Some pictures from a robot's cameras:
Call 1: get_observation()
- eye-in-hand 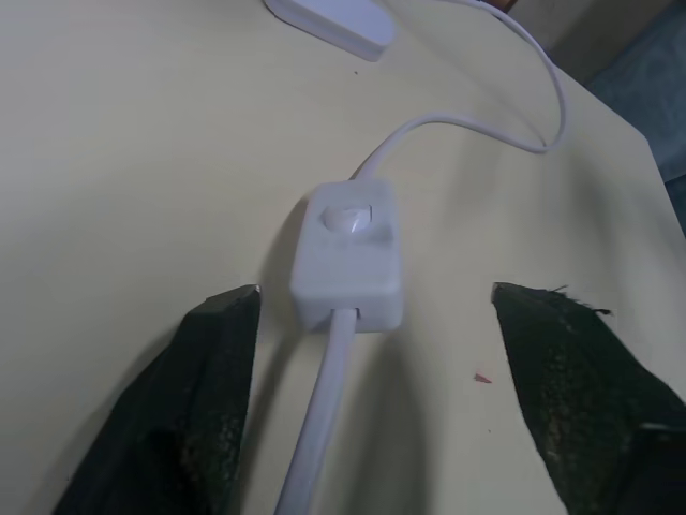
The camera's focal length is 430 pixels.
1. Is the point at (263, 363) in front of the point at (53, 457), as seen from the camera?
no
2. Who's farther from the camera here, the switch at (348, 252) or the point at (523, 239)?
point at (523, 239)
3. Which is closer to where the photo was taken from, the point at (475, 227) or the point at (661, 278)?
point at (475, 227)
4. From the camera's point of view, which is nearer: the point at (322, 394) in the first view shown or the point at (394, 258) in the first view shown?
point at (322, 394) in the first view shown
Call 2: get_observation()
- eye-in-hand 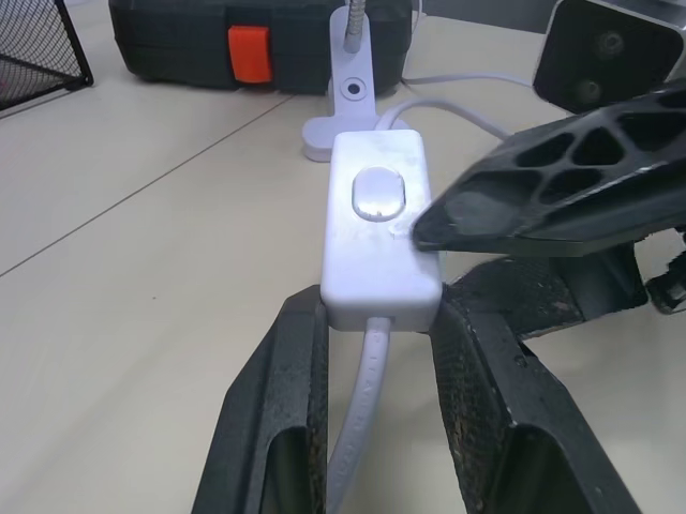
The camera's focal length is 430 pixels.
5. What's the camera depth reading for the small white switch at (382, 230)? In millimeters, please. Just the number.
94
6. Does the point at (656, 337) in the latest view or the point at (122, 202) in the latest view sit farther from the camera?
point at (122, 202) in the latest view
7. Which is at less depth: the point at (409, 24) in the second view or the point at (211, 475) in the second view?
point at (211, 475) in the second view
